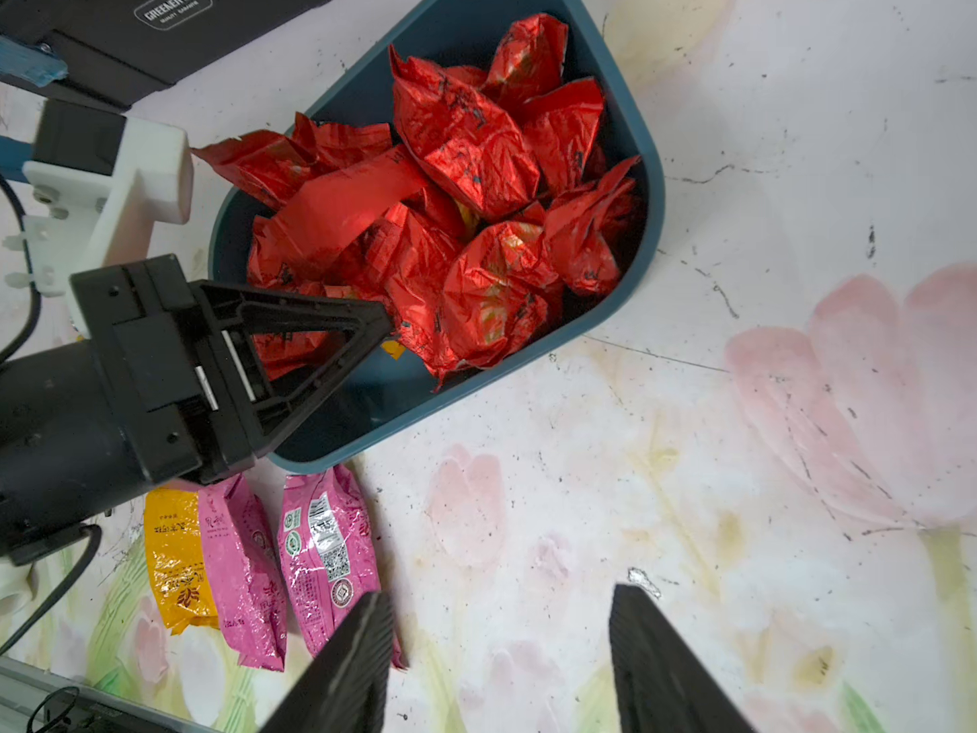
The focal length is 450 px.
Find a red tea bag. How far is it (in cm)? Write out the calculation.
Position in the image: (464, 138)
Edges: (395, 79), (531, 200)
Apparent size = √((531 - 395)² + (200 - 79)²) = 182 px
Physical size ≈ 7.8 cm
Distance = focal length · physical size / apparent size = 450 · 7.8 / 182 = 19.3 cm
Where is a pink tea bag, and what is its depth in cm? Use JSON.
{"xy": [325, 536], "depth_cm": 28.2}
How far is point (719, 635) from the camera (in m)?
0.21
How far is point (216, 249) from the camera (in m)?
0.27
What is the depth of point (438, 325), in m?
0.22
